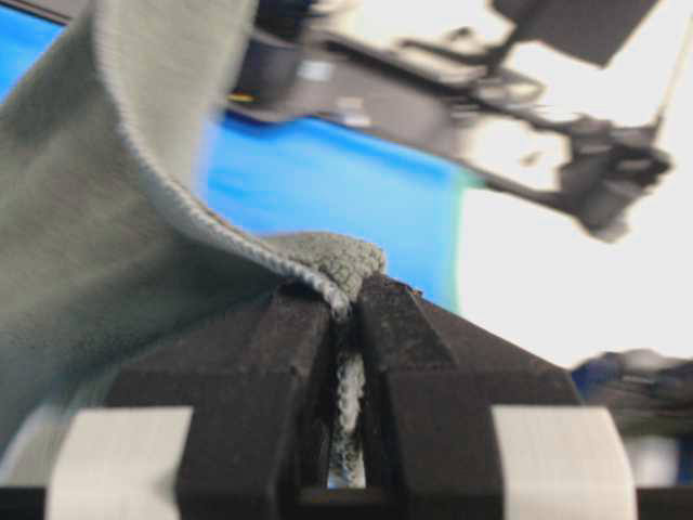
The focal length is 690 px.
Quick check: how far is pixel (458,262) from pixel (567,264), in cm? 18.8 centimeters.
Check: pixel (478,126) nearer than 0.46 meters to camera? No.
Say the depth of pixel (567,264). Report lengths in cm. 96.0 centimeters.
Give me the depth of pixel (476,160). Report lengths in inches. 40.2 inches.
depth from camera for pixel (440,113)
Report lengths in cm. 105.6 centimeters.
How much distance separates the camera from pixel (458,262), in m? 0.876 meters.
